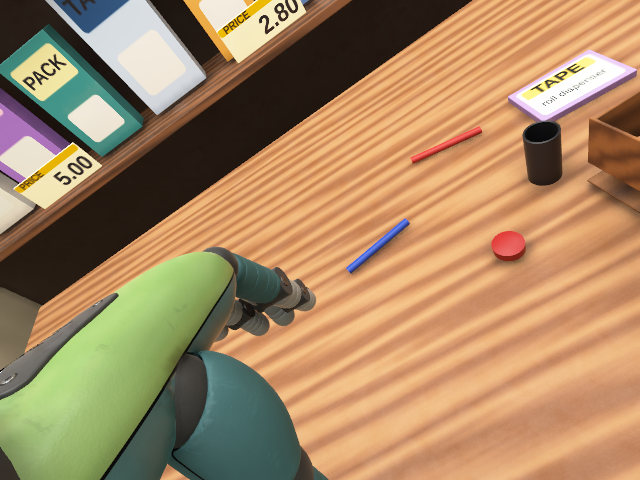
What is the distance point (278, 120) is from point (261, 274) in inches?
72.62

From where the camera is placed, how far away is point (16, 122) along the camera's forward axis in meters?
1.172

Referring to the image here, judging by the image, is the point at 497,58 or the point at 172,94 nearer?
the point at 497,58

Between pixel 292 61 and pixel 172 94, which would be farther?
pixel 292 61

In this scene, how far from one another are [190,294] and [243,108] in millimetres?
1842

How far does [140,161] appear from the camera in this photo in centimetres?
180.5

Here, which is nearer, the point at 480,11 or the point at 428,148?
the point at 428,148

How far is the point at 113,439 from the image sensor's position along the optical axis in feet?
0.221

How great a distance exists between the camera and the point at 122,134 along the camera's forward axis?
128.9 centimetres

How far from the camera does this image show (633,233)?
0.479 m

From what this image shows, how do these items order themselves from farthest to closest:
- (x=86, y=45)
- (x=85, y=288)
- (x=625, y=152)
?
(x=86, y=45)
(x=85, y=288)
(x=625, y=152)

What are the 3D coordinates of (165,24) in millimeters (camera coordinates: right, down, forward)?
(-481, -671, 1143)

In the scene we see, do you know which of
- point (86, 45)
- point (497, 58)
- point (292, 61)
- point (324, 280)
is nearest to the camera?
point (324, 280)

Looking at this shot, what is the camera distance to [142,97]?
1.235m

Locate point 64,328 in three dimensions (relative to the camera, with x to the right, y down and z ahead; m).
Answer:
(-0.065, 0.022, 0.093)

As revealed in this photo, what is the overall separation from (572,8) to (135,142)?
128.0 centimetres

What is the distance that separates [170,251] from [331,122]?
572mm

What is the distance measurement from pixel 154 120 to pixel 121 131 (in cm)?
11.7

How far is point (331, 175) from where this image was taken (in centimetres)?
86.7

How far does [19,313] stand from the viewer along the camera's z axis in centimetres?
201.0

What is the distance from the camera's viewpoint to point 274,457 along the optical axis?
0.098 m

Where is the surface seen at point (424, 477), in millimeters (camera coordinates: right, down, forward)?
(124, 282, 435)

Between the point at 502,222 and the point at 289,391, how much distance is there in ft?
1.420
